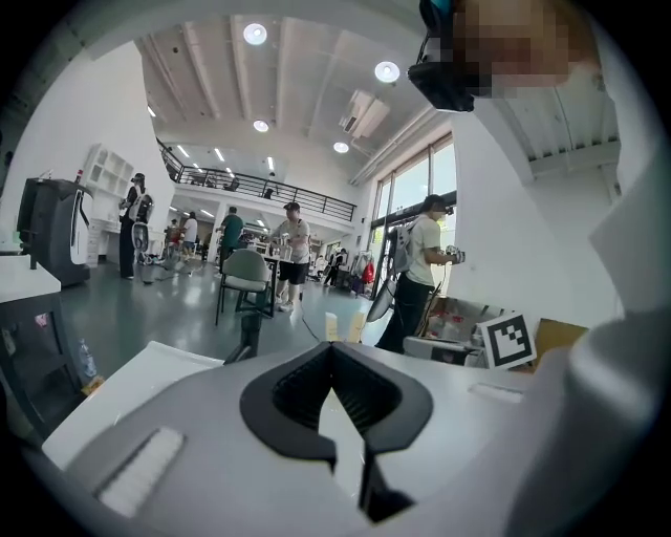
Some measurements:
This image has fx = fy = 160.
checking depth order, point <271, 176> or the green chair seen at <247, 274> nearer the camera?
The green chair seen at <247, 274>.
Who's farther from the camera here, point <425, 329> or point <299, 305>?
Point <299, 305>.
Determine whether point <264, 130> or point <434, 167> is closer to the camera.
Point <434, 167>.
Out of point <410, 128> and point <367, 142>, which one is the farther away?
Point <367, 142>.
